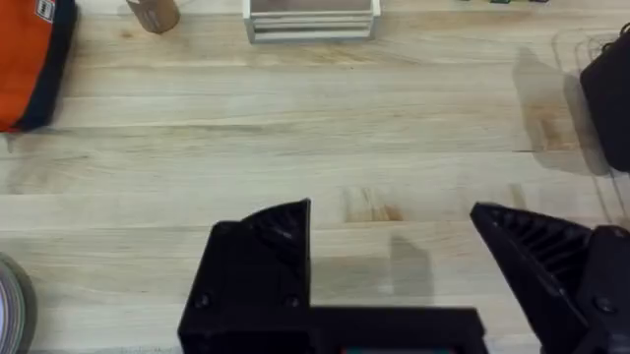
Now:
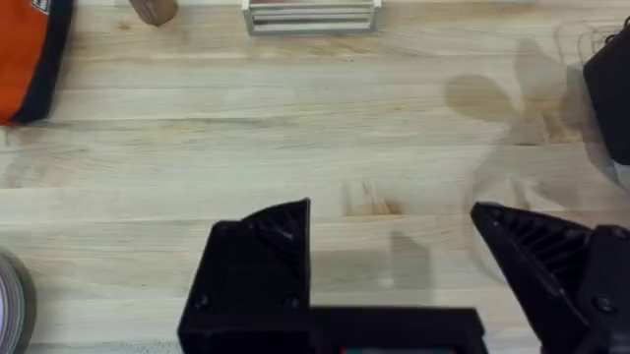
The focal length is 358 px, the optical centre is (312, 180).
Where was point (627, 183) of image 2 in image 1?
[623, 190]
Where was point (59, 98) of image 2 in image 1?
[62, 105]
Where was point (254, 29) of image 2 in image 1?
[255, 37]
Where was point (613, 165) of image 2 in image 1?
[611, 172]
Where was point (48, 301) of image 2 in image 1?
[49, 307]
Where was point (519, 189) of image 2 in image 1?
[519, 195]
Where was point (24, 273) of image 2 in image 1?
[24, 279]
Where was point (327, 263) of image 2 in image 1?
[327, 269]
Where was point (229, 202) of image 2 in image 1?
[230, 208]
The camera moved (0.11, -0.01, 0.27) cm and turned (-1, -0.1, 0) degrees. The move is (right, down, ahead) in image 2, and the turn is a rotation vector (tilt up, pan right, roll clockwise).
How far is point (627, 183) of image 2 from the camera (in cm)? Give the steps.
In image 1: (623, 190)
Lens distortion: small
Without the rotation = (623, 190) rotated by (1, 0.1, 0) degrees = (624, 184)
Parallax in x = 624 - 627 = -3 px, too small to triangulate
Estimated depth ≈ 47.0 cm
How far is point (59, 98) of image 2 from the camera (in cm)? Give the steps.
In image 1: (62, 105)
Lens distortion: small
Without the rotation = (62, 105) rotated by (1, 0.1, 0) degrees = (62, 99)
Parallax in x = 62 - 59 = 3 px, too small to triangulate
Estimated depth ≈ 49.0 cm
